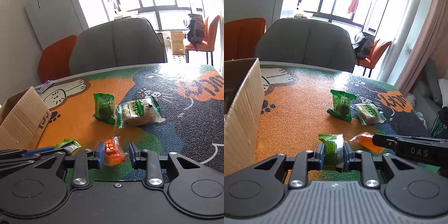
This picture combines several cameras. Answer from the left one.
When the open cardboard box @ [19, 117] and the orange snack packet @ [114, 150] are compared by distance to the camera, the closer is the orange snack packet.
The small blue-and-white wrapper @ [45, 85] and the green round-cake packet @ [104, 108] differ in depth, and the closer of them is the green round-cake packet.
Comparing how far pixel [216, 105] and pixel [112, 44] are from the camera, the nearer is pixel [216, 105].
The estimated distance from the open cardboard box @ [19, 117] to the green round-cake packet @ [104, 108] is 18.0 centimeters.
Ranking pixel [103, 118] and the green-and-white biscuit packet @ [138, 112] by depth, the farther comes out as pixel [103, 118].
